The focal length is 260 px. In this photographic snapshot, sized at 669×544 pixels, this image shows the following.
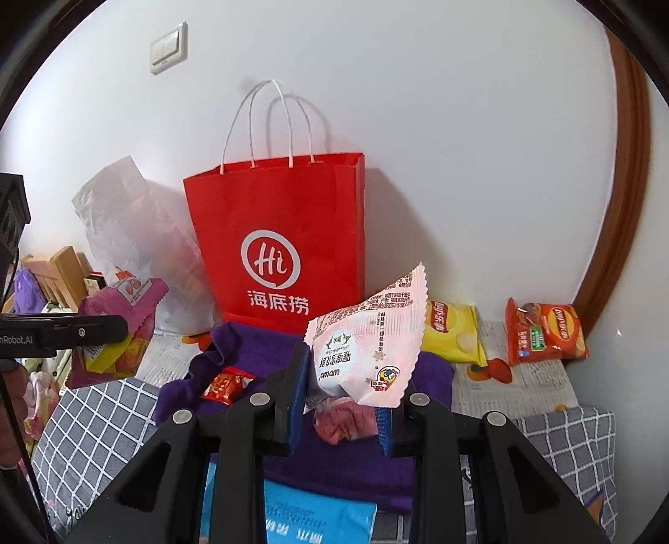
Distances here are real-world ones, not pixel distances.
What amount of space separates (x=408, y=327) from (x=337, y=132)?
12.46 inches

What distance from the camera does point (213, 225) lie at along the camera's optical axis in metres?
0.300

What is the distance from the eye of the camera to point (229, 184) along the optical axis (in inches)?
10.36

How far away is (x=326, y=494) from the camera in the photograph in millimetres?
183

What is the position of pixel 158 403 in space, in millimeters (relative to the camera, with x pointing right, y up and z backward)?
(-235, -153, -246)

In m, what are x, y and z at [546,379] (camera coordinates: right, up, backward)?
(0.341, -0.156, -0.301)

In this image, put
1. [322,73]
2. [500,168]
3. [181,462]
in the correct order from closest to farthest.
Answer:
[181,462]
[322,73]
[500,168]

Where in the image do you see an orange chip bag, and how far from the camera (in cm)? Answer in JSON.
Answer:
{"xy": [544, 331], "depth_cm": 33.4}

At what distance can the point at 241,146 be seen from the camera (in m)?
0.327

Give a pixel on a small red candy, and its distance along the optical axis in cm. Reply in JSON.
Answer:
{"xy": [226, 383], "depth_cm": 29.9}

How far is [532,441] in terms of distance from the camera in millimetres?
216

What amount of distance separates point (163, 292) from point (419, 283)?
19.8 centimetres

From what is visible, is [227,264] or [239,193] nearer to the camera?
[239,193]

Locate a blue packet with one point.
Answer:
(310,523)

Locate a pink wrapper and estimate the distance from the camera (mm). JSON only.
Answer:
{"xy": [343, 419], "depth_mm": 250}

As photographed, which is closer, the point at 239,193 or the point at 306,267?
the point at 239,193

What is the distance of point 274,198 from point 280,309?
158mm

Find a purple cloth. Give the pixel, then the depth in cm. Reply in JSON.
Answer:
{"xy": [347, 456], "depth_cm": 24.0}

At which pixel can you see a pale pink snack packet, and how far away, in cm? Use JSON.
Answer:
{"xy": [372, 347], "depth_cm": 8.3}

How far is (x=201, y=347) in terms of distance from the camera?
1.275 ft

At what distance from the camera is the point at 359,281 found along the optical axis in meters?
0.313

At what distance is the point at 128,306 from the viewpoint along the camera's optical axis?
0.469ft

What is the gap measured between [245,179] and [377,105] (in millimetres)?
193
